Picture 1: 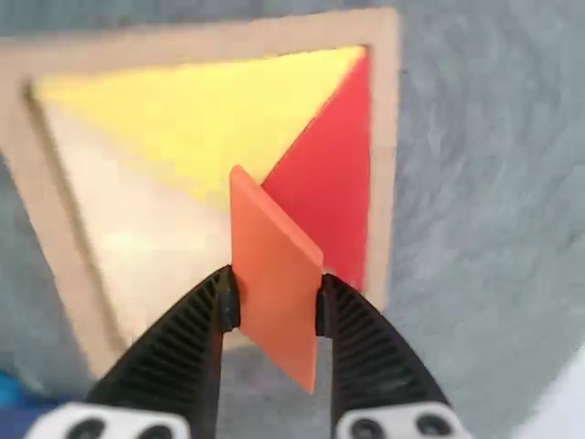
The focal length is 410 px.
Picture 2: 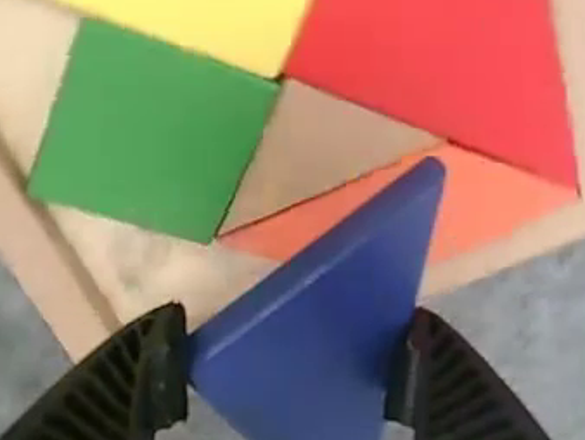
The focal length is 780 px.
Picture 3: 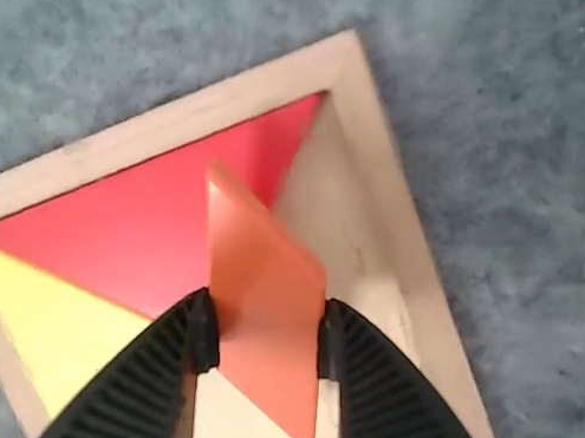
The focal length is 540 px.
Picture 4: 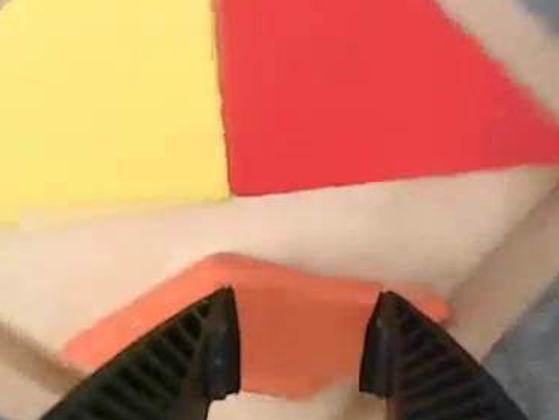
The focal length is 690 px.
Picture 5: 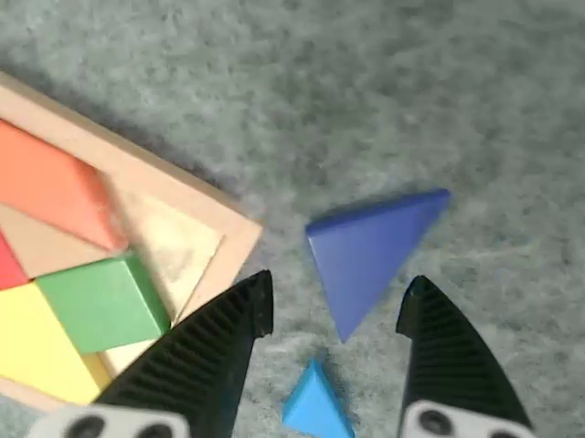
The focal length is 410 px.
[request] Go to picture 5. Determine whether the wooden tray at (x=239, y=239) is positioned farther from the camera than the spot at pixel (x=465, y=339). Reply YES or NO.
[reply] YES.
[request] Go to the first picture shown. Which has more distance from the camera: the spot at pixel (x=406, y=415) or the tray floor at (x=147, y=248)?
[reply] The tray floor at (x=147, y=248).
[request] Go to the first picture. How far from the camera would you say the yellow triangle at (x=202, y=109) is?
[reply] Approximately 0.131 m.
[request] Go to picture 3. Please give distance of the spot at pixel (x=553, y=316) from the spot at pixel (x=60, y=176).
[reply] Approximately 0.134 m.
